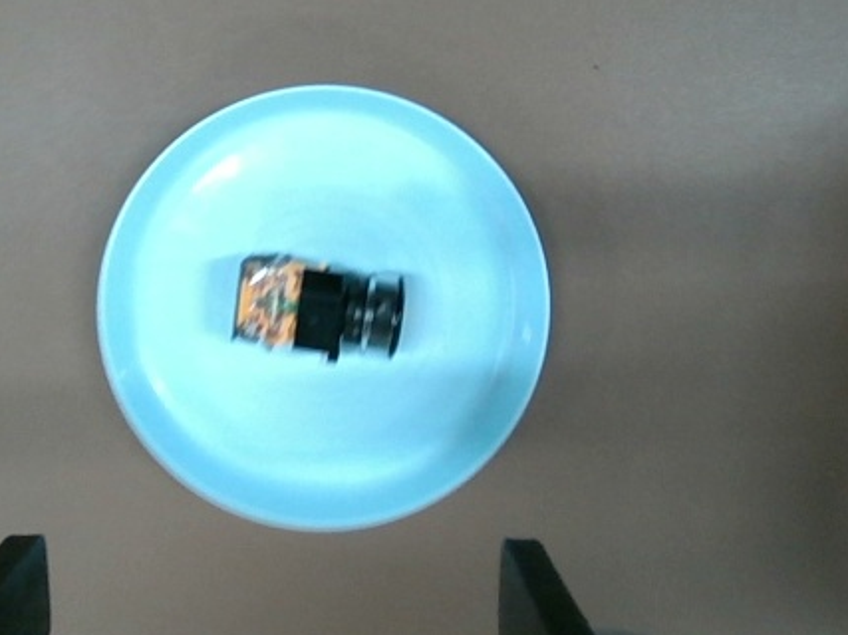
the switch at <312, 308> from gripper fingertips: 6 in.
